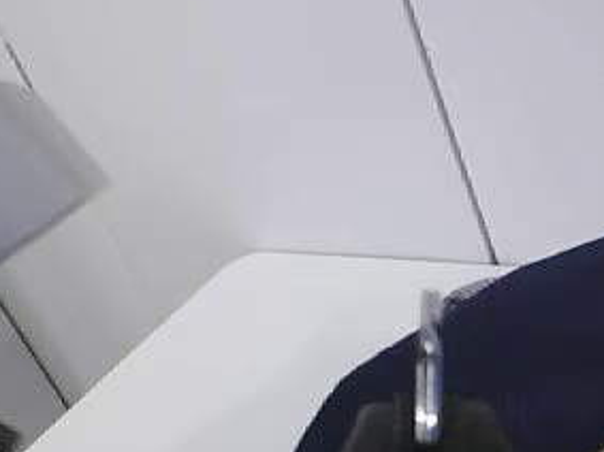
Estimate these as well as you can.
Prompt: Depth estimate for the point at (257, 331), please. Measure in m. Number only.
Response: 0.769

Prompt: Q: distance between the point at (257, 331) and the point at (519, 47), in m? Number only.
Response: 0.297

Prompt: what depth is the point at (201, 421) at
Measure in m. Number only.
Response: 0.704

Prompt: how far away is the point at (116, 1) from the camera in this shot
Measure in m. Number only.
Response: 0.790

